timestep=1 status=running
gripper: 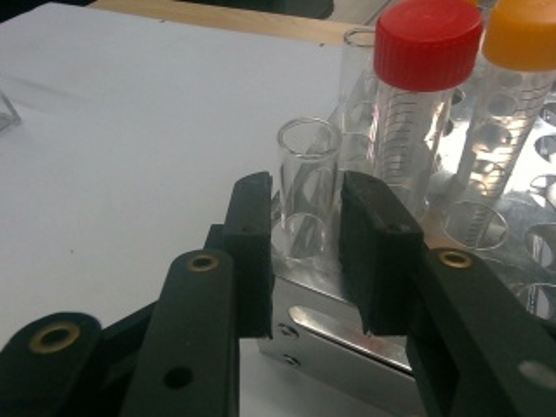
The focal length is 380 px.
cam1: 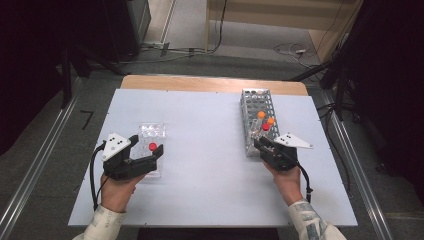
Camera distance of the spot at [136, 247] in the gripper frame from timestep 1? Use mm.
213mm.

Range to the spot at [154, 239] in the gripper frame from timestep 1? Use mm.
216mm.

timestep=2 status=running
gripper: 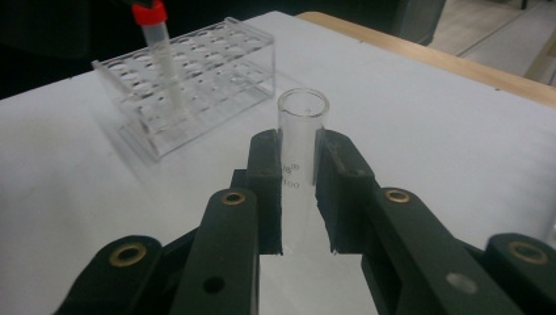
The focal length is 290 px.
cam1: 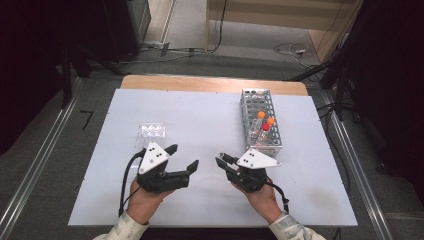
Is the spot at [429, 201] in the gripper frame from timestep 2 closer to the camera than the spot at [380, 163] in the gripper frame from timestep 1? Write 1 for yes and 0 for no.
0

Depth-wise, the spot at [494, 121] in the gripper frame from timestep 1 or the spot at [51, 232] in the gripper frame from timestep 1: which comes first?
The spot at [494, 121] in the gripper frame from timestep 1.

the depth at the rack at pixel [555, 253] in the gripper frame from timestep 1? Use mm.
104mm.

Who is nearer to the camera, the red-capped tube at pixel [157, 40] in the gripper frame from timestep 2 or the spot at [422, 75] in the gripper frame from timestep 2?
The red-capped tube at pixel [157, 40] in the gripper frame from timestep 2.

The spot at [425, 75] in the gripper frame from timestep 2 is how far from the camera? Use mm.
372mm.

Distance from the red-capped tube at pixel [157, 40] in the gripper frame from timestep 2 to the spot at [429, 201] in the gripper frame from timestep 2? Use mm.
248mm.

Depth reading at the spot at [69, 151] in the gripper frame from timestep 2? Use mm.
278mm.

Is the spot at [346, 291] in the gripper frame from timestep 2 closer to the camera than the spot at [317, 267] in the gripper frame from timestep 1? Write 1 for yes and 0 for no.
0

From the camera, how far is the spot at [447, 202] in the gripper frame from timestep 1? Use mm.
119mm.

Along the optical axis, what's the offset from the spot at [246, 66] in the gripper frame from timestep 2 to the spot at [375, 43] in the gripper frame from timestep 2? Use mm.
185mm.

